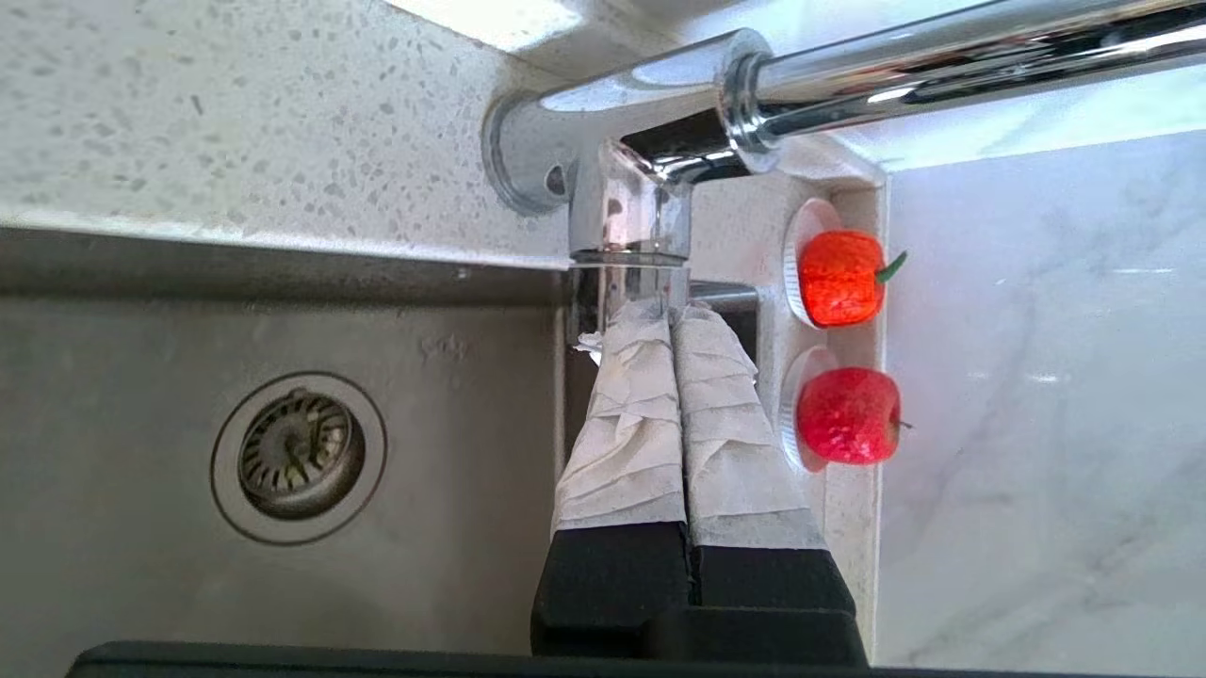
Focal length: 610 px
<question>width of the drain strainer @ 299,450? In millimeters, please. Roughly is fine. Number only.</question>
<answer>110</answer>
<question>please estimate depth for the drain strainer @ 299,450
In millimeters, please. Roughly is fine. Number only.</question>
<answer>406</answer>
